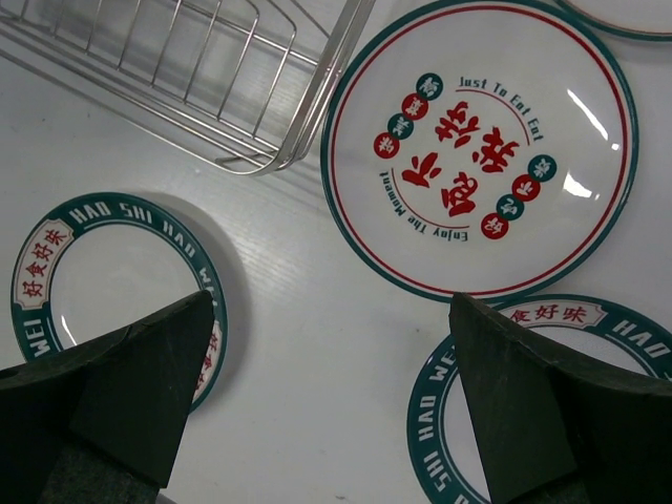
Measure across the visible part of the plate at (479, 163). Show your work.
Physical size ≈ 20.1 cm
Edge pixels: (321, 151), (636, 151)
Size in the image = 636 - 321 = 315 px
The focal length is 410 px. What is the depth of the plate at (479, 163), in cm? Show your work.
Depth = focal length · physical size / size in the image = 410 · 20.1 / 315 = 26.2 cm
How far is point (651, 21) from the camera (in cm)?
25.6
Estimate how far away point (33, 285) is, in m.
0.353
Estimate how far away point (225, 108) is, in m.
0.319
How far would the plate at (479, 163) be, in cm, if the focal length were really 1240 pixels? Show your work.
Depth = focal length · physical size / size in the image = 1240 · 20.1 / 315 = 79.1 cm
